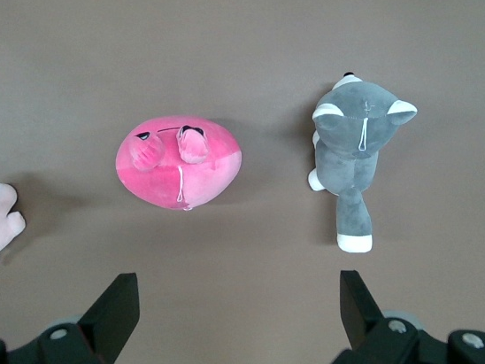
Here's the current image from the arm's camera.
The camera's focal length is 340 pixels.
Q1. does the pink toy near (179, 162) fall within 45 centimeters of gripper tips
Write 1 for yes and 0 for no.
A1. 1

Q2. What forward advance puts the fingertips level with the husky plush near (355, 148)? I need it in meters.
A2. It's 0.321 meters.

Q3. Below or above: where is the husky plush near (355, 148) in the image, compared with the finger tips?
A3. The husky plush near (355, 148) appears above the finger tips in the image.

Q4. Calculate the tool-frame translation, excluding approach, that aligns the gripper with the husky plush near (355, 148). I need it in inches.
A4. The gripper should go 5.7 inches to the right and 1.1 inches up.

